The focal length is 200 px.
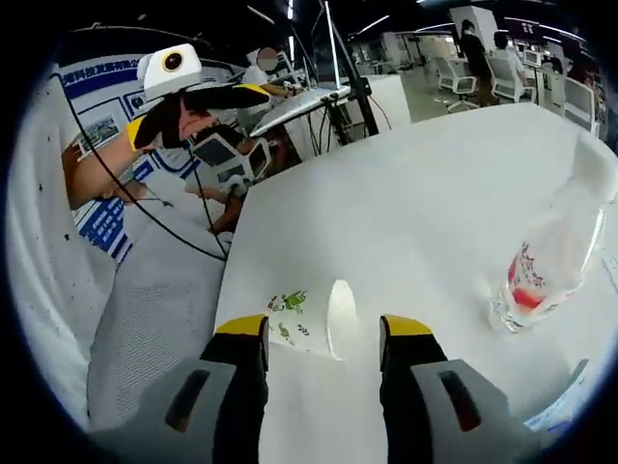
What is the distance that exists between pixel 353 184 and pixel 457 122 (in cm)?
37.4

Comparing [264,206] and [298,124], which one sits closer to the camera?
[264,206]

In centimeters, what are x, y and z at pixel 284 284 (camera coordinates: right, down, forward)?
(-4.8, 8.0, 26.0)

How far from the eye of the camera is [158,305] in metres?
0.211

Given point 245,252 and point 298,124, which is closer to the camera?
point 245,252

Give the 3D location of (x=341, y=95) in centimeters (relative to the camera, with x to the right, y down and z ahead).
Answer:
(4.8, -29.8, 40.0)

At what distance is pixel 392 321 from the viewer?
0.099 m

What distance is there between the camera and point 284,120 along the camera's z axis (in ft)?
1.405

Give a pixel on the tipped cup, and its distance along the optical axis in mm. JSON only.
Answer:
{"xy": [314, 323], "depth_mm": 143}

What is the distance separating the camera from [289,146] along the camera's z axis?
1900 mm

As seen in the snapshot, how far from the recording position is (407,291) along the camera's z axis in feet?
0.624

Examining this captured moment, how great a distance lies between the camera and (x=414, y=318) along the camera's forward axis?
167mm

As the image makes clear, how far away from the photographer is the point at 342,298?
197 mm

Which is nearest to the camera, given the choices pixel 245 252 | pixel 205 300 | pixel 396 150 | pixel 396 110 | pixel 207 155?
pixel 205 300

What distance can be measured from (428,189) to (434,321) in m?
0.201

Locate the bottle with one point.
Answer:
(546,266)

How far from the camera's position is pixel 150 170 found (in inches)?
47.94

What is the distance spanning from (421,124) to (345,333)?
1.767 feet

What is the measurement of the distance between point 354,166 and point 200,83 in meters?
0.329
